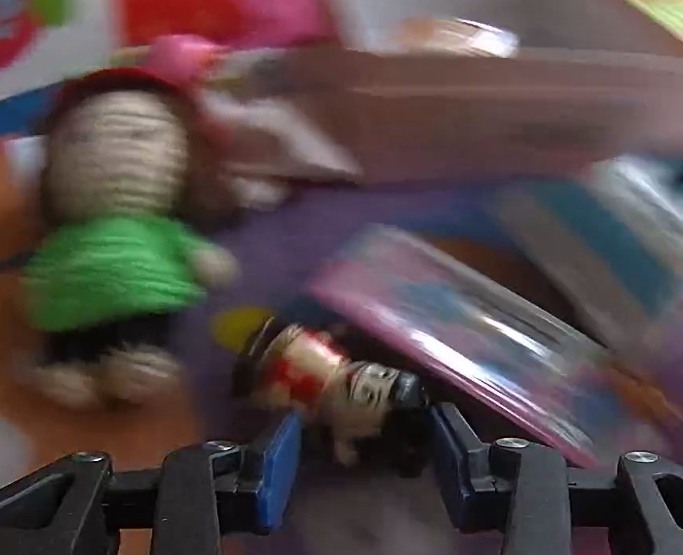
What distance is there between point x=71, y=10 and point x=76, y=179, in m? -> Close to 0.261 m.
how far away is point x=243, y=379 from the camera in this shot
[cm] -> 18.3 cm.
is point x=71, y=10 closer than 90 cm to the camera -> yep
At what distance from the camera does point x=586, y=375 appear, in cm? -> Point x=586, y=375 sits about 18.5 cm away.
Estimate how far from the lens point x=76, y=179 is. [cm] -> Maybe 20.5 cm.
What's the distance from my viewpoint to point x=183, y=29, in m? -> About 0.404 m.
